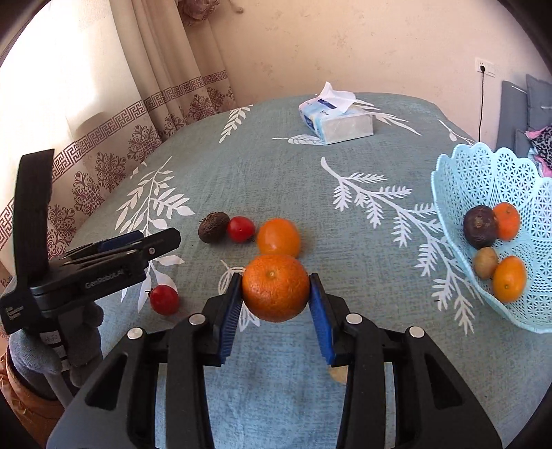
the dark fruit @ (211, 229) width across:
2.7 cm.
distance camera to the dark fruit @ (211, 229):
21.0 cm.
